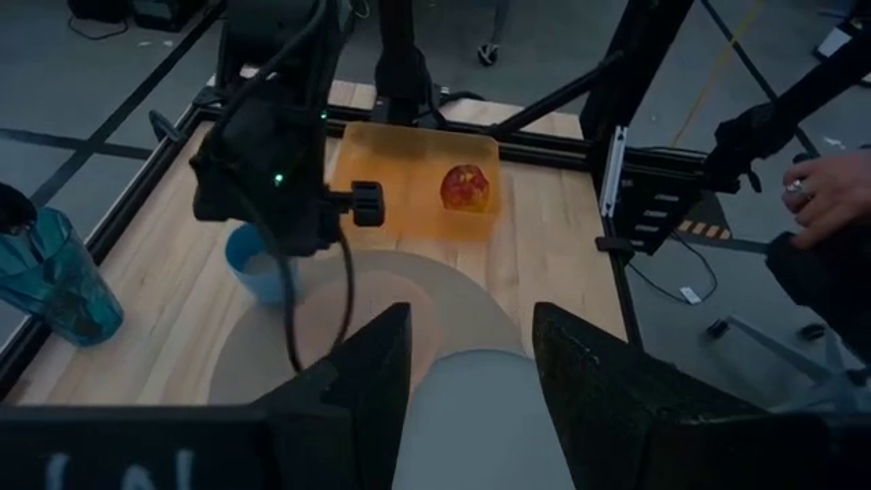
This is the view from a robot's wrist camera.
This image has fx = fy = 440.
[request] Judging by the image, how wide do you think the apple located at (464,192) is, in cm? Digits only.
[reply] 7.0
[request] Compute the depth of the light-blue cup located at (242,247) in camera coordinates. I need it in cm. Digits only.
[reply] 51.5
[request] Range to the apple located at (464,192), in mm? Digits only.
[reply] 640
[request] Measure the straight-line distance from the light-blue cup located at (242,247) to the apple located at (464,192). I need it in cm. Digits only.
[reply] 30.5
